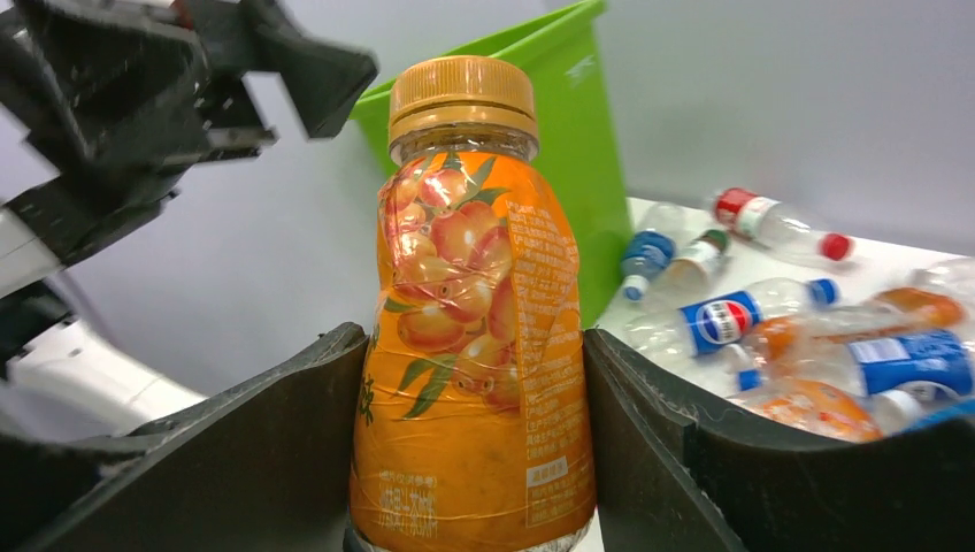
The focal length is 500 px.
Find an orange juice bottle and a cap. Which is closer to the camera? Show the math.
Orange juice bottle: at (471, 482), depth ≈ 9.5 cm
Cap: at (455, 89), depth ≈ 11.7 cm
Compare the depths: 9.5 < 11.7
Closer: orange juice bottle
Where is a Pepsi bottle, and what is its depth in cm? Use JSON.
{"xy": [685, 332], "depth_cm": 54.7}
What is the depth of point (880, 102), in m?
0.55
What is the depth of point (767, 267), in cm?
66.1
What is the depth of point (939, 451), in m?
0.04
